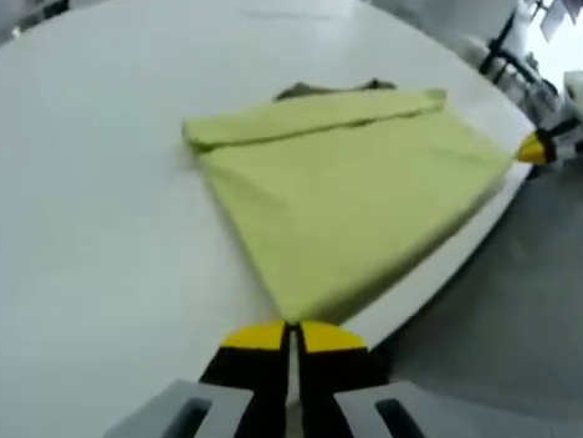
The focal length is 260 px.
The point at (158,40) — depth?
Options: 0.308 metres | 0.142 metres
0.308 metres
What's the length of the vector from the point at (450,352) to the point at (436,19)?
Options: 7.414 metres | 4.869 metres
4.869 metres
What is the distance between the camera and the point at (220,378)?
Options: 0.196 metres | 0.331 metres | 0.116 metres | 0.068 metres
0.068 metres
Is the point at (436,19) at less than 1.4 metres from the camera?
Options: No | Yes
No
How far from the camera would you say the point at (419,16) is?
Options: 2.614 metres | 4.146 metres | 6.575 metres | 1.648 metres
2.614 metres
